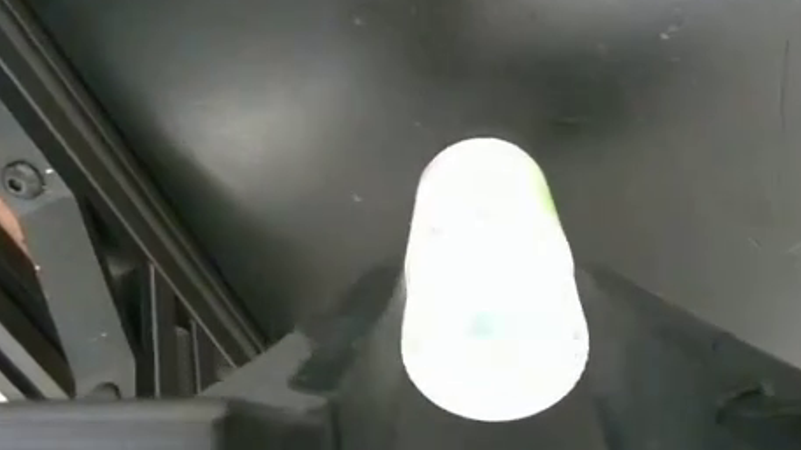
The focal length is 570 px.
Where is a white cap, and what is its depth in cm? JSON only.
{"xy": [481, 337], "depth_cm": 9.0}
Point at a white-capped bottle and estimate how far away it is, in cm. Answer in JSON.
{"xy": [481, 284], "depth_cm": 9.0}
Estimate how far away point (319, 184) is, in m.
0.155
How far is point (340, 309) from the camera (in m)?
0.083
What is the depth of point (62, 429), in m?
0.035
